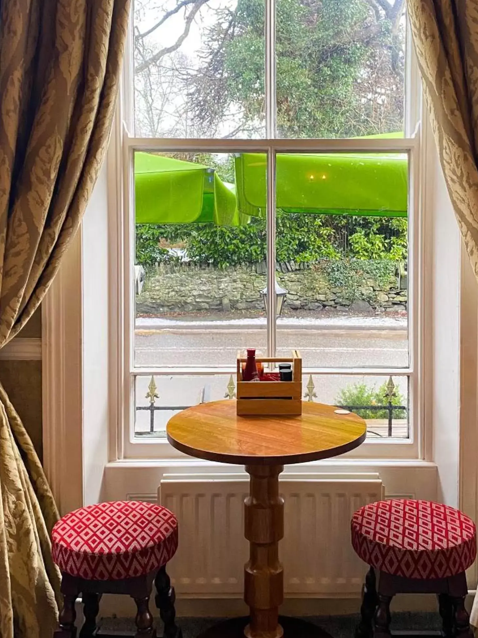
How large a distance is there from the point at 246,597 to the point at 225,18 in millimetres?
1832

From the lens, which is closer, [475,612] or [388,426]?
[475,612]

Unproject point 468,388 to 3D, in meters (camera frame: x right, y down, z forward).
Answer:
(0.72, 0.22, 1.97)

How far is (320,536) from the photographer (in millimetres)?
2099

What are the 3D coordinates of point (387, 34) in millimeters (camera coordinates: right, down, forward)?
(515, -990, 2066)

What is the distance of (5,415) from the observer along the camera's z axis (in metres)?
1.93

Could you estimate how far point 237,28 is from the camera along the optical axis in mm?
2085

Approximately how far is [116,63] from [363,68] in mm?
855

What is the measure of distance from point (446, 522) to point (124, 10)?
172 cm

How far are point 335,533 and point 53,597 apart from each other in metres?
0.88

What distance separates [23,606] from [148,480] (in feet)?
1.63

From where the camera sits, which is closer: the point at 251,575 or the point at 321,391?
the point at 251,575

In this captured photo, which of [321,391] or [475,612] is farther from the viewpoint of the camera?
[321,391]

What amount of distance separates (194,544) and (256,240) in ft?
3.36

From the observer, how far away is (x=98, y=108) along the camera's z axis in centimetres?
181

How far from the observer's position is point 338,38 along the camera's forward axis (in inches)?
81.4

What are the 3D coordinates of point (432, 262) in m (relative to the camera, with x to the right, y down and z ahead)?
(0.68, -0.20, 2.14)

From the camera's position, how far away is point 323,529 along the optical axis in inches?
82.5

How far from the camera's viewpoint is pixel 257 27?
2.08 metres

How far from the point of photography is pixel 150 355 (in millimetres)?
2277

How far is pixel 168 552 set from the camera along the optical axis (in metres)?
1.77
